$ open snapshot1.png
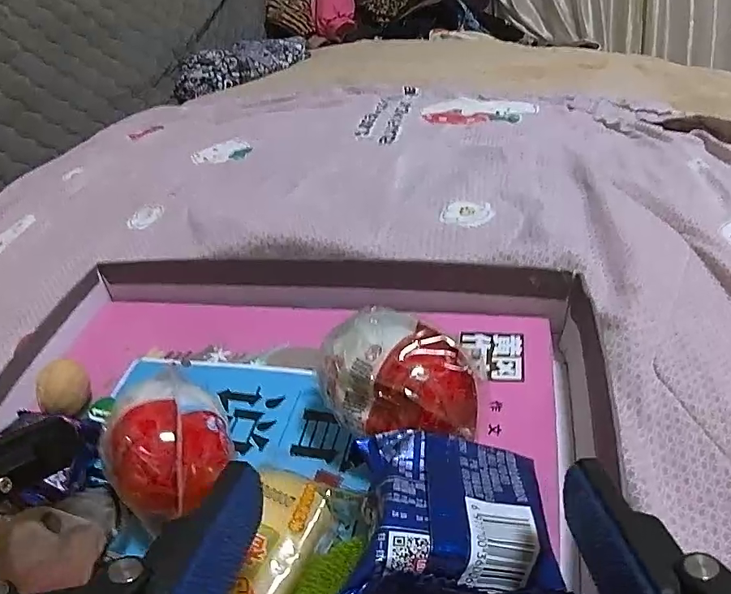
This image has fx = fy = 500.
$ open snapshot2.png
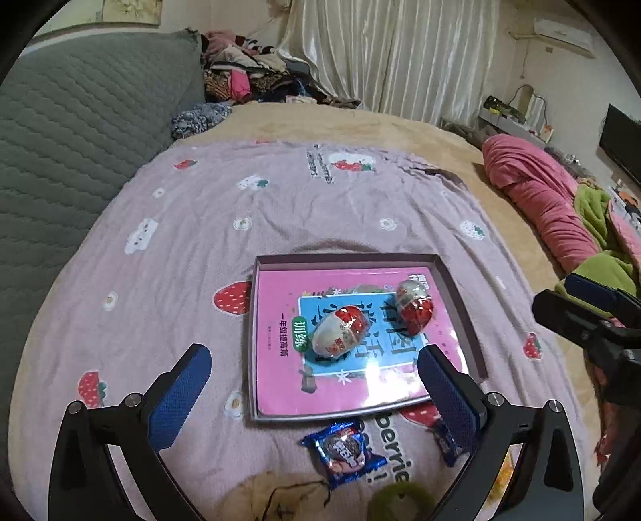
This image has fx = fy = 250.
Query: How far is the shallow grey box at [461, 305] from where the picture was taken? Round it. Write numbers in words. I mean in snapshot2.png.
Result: Thirty-three centimetres.
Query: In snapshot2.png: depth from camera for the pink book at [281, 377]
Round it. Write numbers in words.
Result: Twenty-eight centimetres.
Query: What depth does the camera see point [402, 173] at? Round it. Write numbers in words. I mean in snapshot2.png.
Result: Sixty-three centimetres.
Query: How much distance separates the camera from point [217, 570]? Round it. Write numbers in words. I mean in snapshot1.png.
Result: Eight centimetres.
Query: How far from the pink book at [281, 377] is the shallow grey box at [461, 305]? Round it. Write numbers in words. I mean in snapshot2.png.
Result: Twenty-eight centimetres.
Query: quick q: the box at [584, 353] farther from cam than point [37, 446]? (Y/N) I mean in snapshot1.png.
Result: Y.
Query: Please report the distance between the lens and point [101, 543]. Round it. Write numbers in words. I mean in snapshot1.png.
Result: Sixteen centimetres.
